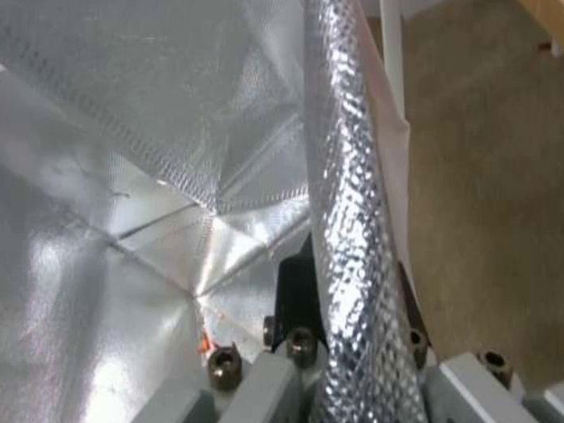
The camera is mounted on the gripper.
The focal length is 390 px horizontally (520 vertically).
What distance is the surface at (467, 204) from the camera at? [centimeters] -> Approximately 99.4 cm.
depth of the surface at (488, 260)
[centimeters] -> About 89.5 cm.
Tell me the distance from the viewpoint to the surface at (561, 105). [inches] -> 40.4 in, roughly.
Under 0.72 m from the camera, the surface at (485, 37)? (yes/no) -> no
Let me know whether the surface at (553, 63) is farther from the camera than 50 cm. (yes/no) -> yes
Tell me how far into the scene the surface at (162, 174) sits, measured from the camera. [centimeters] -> The surface at (162, 174) sits about 26.8 cm away.
